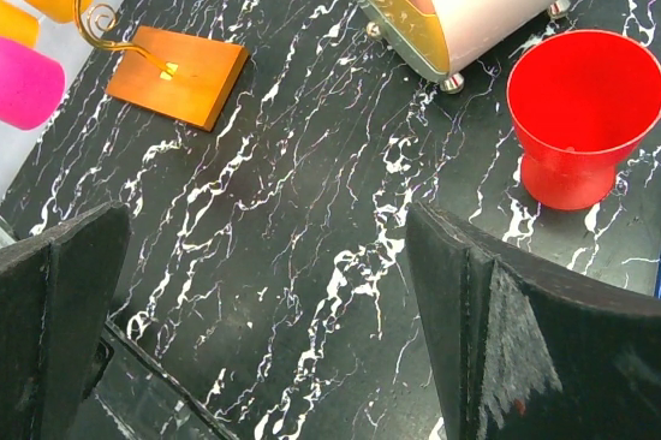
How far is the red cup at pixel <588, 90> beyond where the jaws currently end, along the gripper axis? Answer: 16 centimetres.
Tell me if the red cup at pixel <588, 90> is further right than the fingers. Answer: Yep.
